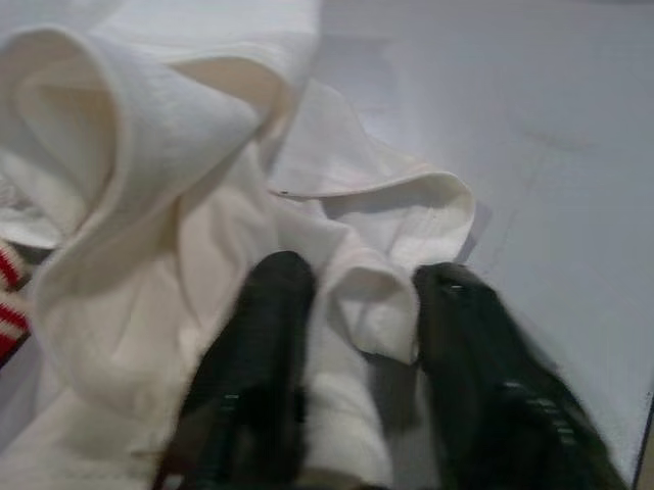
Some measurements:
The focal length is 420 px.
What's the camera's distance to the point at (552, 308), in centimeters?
approx. 9.9 cm
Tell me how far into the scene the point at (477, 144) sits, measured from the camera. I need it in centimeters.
approx. 13.4 cm
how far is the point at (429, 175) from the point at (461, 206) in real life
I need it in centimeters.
approx. 1.2 cm
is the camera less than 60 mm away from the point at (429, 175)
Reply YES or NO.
NO
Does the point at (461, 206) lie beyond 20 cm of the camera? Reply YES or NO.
NO
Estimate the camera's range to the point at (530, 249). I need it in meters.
approx. 0.109 m
